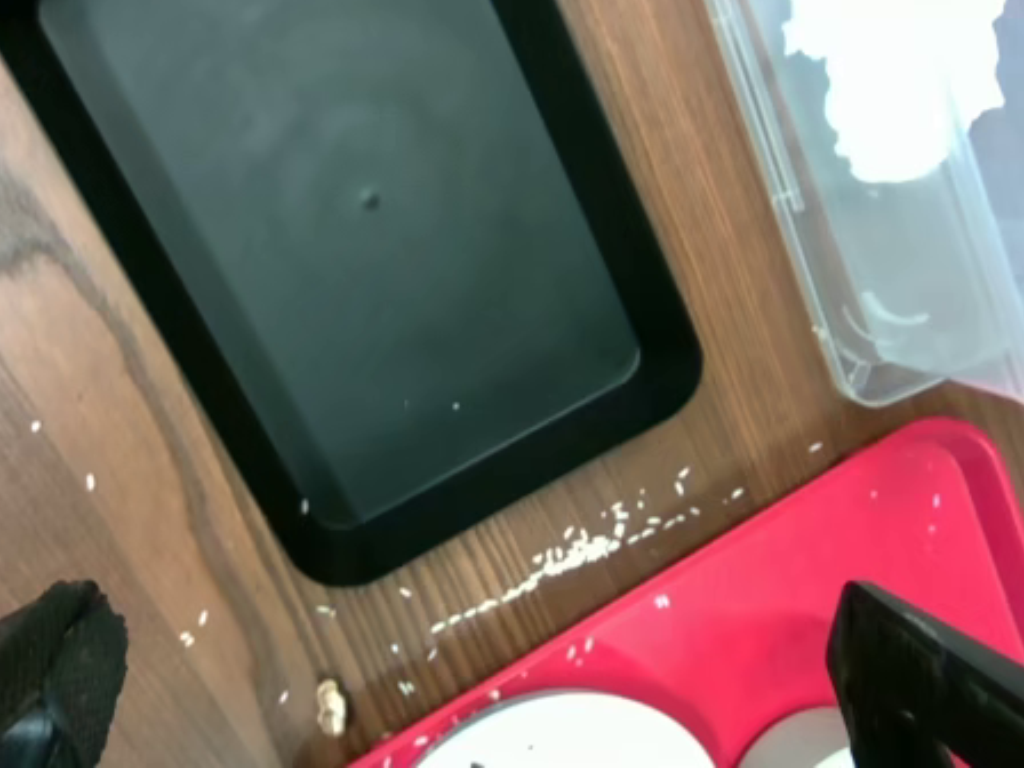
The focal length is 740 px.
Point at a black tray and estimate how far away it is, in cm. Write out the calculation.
Location: (316, 104)
Edges: (134, 282), (570, 41)
Size in pixels = sqrt((570 - 134)^2 + (282 - 41)^2) = 498 px
Physical size: about 20.7 cm
Distance from the camera = focal length * physical size / size in pixels = 740 * 20.7 / 498 = 30.8 cm
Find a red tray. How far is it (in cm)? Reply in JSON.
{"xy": [707, 643], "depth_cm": 37.3}
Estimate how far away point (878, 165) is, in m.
0.31
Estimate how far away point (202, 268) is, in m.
0.30
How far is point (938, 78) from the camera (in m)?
0.25
